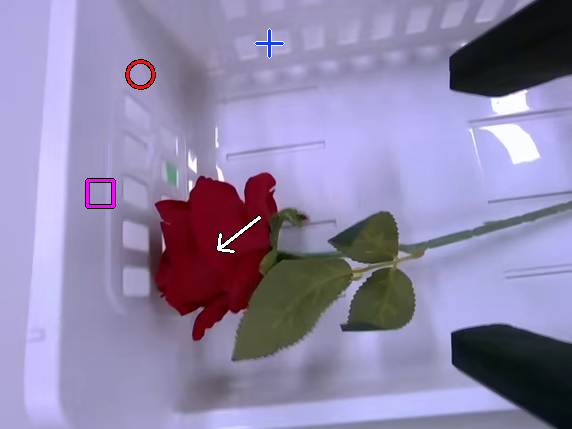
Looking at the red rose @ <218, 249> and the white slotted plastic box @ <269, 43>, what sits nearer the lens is the red rose.
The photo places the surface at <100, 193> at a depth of 167 millimetres.
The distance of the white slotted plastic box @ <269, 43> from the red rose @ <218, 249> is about 161 millimetres.
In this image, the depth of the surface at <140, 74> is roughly 211 millimetres.
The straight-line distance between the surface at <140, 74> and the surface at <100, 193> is 87 millimetres.
